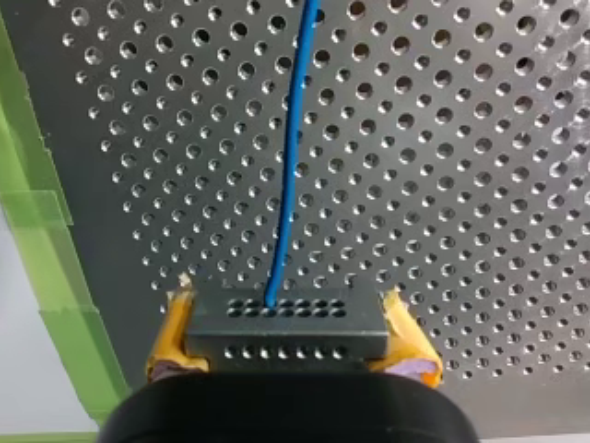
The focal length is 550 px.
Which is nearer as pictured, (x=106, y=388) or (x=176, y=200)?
(x=176, y=200)

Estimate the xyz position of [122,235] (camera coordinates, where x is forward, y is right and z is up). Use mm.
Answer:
(352, -110, -9)

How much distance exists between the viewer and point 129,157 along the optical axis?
12.90 inches

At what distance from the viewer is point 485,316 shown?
0.37 metres

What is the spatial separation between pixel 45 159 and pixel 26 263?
0.267ft

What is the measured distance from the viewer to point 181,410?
0.257 feet

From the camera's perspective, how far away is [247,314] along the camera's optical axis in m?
0.12

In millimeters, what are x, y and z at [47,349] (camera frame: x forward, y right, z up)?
(408, -185, -96)

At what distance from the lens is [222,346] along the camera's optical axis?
11.1 cm

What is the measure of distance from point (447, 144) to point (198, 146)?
0.14 m

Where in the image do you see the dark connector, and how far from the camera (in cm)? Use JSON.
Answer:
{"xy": [288, 322], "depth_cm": 11.4}

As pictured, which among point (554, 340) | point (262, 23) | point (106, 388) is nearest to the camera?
point (262, 23)

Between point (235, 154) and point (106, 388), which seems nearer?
point (235, 154)

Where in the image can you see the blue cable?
[290,185]

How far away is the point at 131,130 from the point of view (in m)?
0.32

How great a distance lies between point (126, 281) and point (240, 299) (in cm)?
26.9

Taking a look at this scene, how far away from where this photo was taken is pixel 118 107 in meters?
0.31

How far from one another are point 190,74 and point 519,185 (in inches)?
7.61

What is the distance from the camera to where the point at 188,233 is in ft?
1.14

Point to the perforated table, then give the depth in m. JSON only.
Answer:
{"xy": [480, 185], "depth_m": 0.323}
